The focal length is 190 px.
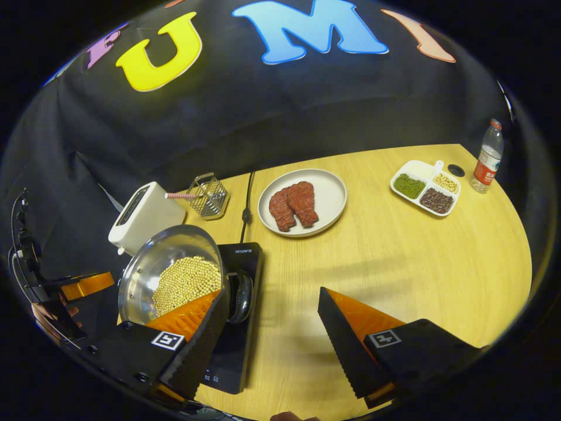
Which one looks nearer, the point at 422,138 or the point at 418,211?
the point at 418,211

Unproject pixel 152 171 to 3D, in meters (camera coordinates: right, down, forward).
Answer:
(-0.497, -0.180, 0.597)

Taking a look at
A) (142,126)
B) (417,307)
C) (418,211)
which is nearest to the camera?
(417,307)

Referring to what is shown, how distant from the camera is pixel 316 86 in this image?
38.3 centimetres

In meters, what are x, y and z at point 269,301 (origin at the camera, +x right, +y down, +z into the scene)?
(-0.020, 0.189, 0.308)

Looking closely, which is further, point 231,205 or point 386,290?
point 231,205

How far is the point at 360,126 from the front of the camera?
460mm

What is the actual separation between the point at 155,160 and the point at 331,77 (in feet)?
2.146

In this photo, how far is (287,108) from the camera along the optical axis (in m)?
0.439

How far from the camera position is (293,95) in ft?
1.338

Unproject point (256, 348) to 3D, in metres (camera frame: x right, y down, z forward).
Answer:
(-0.039, 0.273, 0.243)

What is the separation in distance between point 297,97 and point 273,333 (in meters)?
0.600

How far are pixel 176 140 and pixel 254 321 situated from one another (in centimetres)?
61.5

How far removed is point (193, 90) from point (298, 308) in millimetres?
644

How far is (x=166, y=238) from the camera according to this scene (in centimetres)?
31.7

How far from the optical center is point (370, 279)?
0.275 metres

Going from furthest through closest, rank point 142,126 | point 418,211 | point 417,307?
1. point 142,126
2. point 418,211
3. point 417,307

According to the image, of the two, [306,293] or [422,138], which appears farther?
[422,138]

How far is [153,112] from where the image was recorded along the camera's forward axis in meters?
0.418

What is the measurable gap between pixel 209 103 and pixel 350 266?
1.870ft

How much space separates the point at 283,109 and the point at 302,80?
0.111m

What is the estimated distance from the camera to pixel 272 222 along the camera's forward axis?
0.423m

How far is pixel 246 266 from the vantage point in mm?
312
